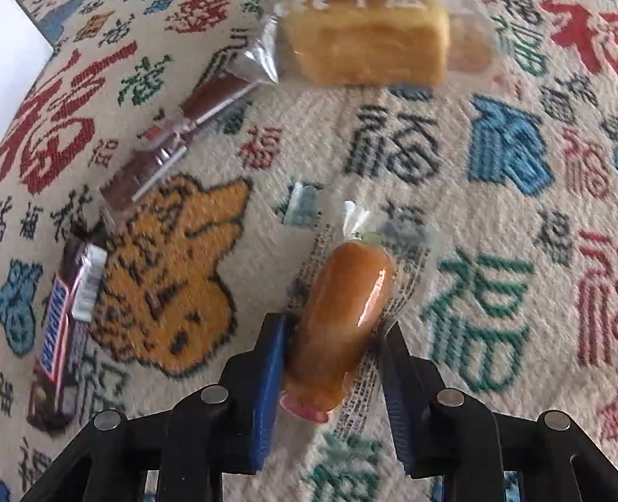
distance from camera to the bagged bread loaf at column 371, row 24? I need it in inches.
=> Around 4.8 inches.
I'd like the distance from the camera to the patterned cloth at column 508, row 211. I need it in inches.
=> The camera is 5.3 inches from the patterned cloth at column 508, row 211.
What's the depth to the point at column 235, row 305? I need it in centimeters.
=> It's 14.0 centimeters away.
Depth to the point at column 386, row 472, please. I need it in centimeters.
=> 11.4 centimeters from the camera.
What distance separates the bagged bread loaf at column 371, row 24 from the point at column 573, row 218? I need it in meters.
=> It comes to 0.121 meters.
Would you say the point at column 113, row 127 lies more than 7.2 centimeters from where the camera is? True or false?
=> true
